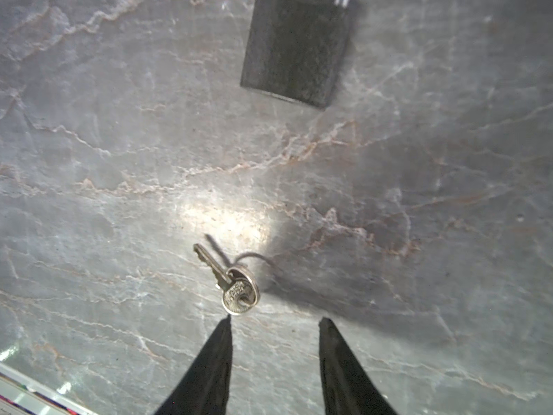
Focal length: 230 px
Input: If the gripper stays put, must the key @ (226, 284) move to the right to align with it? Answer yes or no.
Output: yes
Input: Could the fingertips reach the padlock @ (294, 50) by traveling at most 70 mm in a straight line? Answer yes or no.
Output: no
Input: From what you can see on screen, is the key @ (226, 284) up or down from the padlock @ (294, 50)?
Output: down
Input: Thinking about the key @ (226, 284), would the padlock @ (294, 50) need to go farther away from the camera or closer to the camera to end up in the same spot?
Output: farther
